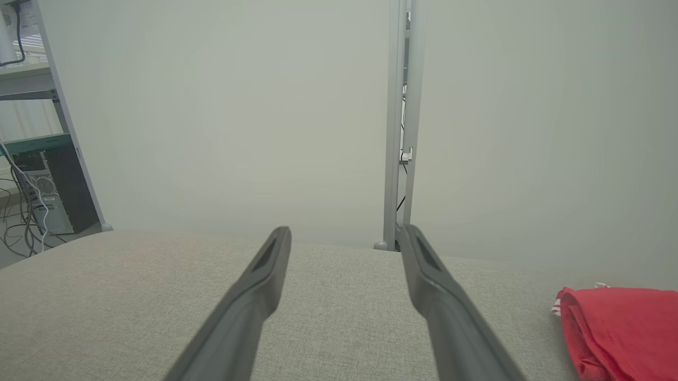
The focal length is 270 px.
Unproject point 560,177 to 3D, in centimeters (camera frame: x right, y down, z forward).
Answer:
(49.4, -3.0, 59.6)

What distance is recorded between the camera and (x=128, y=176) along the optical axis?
2.591ft

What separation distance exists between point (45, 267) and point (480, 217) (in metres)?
0.866

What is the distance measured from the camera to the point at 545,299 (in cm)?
31.9

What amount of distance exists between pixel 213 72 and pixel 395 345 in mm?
710

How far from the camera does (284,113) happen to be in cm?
69.1

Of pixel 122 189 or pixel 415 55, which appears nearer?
pixel 415 55

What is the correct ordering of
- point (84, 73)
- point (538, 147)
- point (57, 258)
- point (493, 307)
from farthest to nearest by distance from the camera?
point (84, 73), point (538, 147), point (57, 258), point (493, 307)

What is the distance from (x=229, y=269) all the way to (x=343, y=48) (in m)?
0.523

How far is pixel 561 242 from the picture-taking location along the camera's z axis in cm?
63.1

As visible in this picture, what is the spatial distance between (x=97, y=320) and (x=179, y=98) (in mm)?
580

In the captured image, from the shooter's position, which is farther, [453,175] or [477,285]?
[453,175]

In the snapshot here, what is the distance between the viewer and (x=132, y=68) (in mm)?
696

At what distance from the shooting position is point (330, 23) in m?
0.622

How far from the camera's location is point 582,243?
61.9cm

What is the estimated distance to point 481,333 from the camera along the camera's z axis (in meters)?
0.062

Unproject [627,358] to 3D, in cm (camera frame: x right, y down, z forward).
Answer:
(22.5, 13.0, 18.8)

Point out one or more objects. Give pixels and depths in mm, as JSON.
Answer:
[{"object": "computer case", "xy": [39, 177], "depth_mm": 1076}]
